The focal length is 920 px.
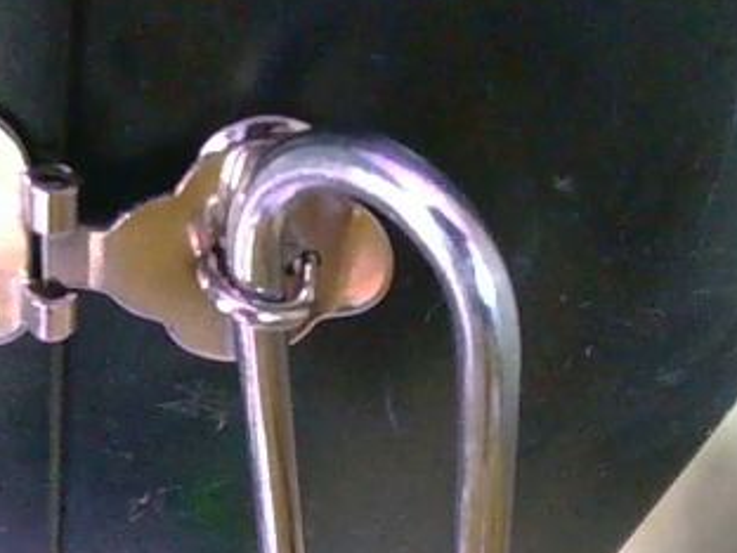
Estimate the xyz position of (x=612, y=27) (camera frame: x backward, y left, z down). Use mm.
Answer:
(-69, -18, -18)

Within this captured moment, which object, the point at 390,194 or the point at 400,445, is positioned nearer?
the point at 390,194

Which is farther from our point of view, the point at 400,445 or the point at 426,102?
the point at 400,445

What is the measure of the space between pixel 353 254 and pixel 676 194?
2.9 cm

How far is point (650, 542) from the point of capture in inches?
4.46

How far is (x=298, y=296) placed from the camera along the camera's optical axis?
7.6 cm

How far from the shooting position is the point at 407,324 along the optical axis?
0.086m

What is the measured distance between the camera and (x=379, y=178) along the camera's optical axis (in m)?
0.065

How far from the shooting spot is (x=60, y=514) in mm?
103

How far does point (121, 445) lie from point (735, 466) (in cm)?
6.7

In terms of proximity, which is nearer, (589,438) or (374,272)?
(374,272)

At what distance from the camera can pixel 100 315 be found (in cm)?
8.4

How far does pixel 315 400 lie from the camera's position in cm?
9.3

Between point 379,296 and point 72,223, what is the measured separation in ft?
0.083

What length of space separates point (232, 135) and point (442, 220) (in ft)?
0.059

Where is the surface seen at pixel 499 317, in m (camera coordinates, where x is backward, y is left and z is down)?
(-0.066, -0.010, 0.003)

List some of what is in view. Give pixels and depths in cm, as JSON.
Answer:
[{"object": "metal clasp", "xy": [46, 254], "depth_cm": 7.5}, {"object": "silvery shackle", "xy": [442, 265], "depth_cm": 6.5}]

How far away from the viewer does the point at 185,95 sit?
0.231 ft
